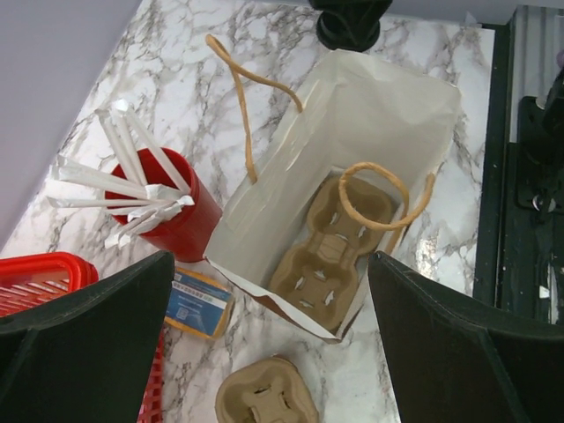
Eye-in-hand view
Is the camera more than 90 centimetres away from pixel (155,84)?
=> No.
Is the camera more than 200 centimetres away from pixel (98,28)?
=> No.
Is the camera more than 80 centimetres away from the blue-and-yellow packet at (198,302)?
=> No.
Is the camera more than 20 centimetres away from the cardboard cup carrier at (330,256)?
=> Yes.
